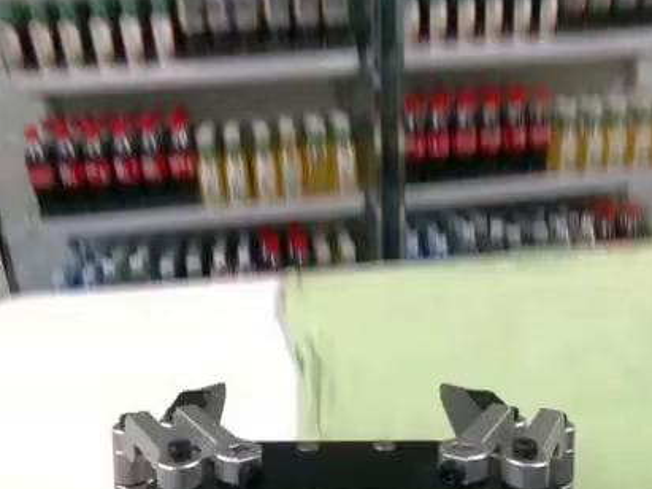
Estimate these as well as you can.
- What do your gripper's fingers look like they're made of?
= They look like they're made mostly of grey metal.
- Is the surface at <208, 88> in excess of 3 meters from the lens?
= no
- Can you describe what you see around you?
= My open gripper is at the bottom of the view, in front of a white surface on the left and a pale green one on the right. Behind them, blurry shelves hold rows of bottles, including dark ones with red caps and labels and others that look yellow.
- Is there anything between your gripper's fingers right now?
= No, my gripper is open and isn't holding anything.
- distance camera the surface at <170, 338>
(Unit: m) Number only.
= 0.424
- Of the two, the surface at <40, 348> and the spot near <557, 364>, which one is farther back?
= surface at <40, 348>
